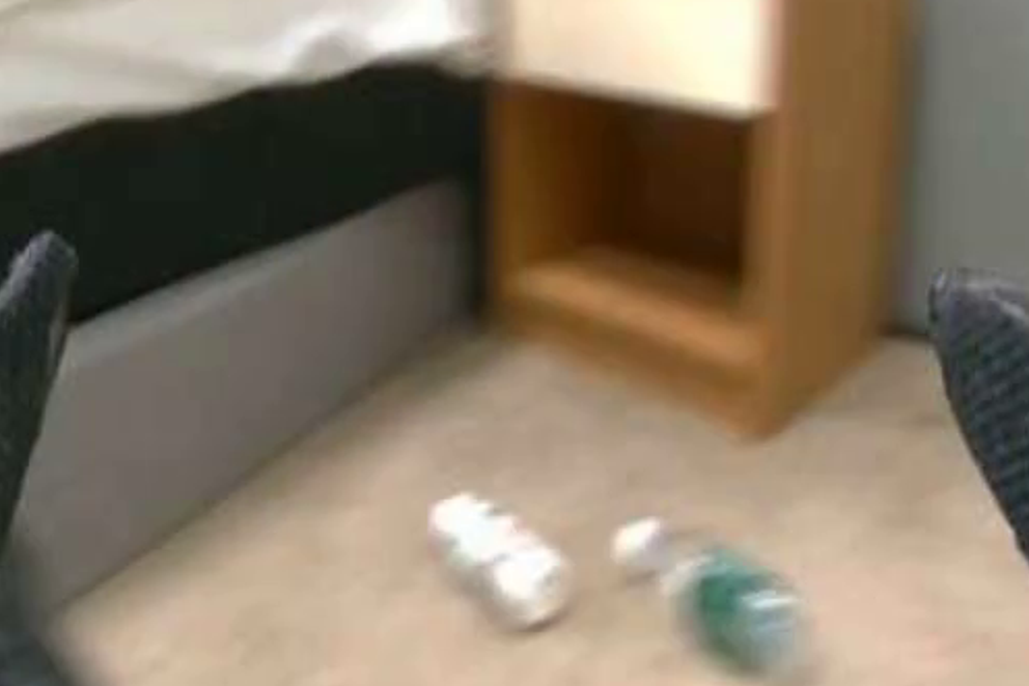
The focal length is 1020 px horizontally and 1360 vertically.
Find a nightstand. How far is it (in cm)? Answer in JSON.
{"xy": [693, 96], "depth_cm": 109.5}
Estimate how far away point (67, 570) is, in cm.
91.7
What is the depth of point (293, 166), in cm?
109.7
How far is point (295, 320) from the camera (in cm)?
111.8
